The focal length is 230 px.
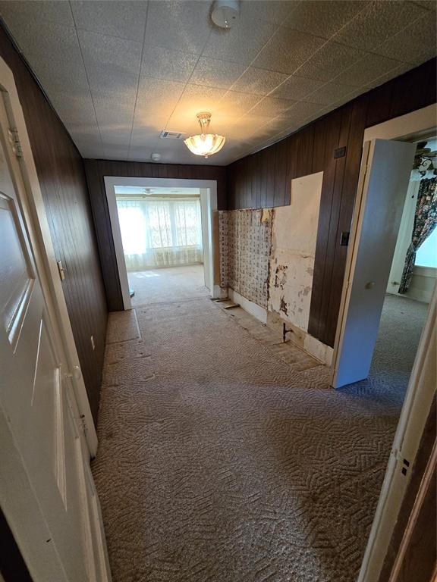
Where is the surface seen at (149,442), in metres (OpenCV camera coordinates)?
(-0.47, 1.04, 1.55)

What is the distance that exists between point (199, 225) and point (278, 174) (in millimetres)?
4693

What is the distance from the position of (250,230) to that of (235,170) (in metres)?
1.07

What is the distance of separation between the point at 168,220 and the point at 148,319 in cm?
420

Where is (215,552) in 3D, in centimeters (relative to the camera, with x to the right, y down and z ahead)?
(-2, 119, 103)

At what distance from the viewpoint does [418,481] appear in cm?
50

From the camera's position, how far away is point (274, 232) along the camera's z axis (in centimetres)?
285

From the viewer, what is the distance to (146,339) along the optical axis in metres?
2.86

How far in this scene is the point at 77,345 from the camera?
1491mm

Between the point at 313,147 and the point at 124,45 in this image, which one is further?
the point at 313,147

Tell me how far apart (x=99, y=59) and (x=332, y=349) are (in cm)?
275

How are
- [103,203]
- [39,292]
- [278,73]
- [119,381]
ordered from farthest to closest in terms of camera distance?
[103,203] → [119,381] → [278,73] → [39,292]

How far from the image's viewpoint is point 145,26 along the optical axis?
1027 millimetres

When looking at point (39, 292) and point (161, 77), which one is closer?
point (39, 292)

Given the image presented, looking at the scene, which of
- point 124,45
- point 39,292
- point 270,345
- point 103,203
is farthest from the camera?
point 103,203

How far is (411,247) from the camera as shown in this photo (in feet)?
13.6

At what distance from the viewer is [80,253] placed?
2.08 metres

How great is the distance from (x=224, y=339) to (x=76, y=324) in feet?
5.57

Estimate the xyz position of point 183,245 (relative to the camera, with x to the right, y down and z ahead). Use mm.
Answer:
(-1092, -1429, 7133)

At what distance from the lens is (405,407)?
1.88 feet

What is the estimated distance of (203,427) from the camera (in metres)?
1.65

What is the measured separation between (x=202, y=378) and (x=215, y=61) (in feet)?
7.56
